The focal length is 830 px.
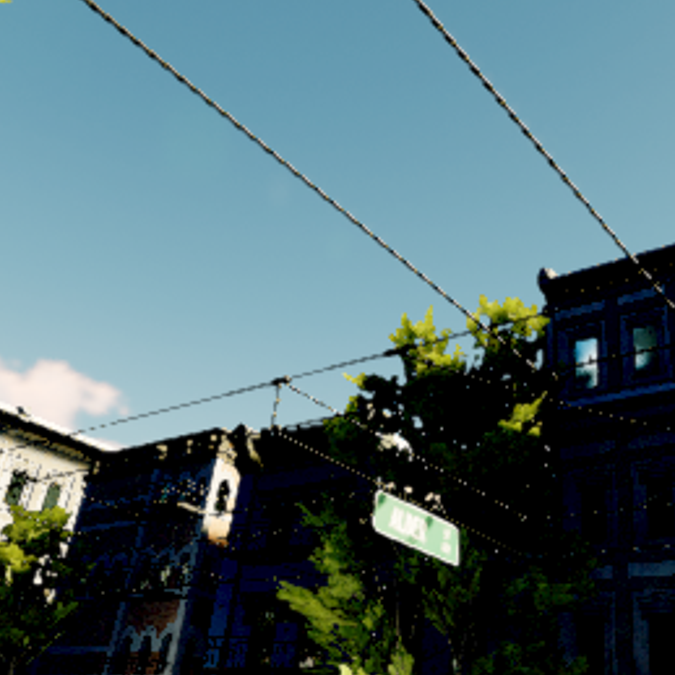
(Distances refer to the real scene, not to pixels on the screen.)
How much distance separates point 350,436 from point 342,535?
6.15 ft

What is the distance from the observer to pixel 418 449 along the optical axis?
16.5 m

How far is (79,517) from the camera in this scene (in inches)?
1274

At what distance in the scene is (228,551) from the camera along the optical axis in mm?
24444

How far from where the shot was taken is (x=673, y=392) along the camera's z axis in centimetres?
1832

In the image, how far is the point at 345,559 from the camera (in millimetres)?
15910

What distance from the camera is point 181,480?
29.5m

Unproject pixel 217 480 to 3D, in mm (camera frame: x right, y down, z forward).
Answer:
(-3756, 4708, 28332)

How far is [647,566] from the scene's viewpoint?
1735 centimetres

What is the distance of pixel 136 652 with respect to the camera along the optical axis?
89.1 feet

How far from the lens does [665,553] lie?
17.1m

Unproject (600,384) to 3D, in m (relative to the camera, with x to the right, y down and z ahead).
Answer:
(6.61, 1.15, 20.09)

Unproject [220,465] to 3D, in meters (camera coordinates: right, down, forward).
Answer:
(-3.70, 4.23, 28.54)
